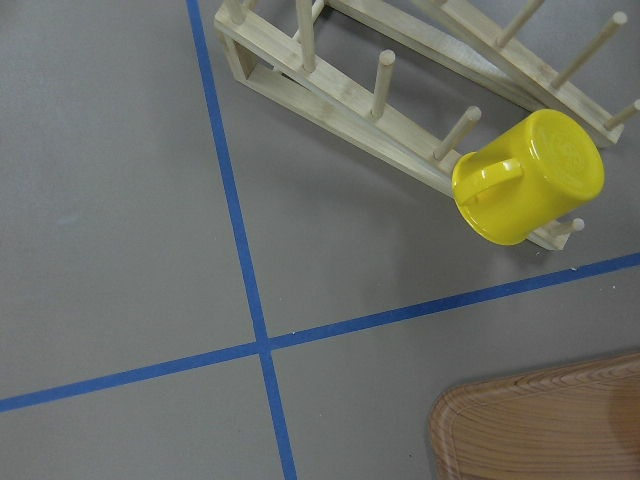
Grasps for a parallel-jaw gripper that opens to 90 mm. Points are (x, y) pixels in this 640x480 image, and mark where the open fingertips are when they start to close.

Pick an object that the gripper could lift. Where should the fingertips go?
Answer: [[490, 131], [579, 217]]

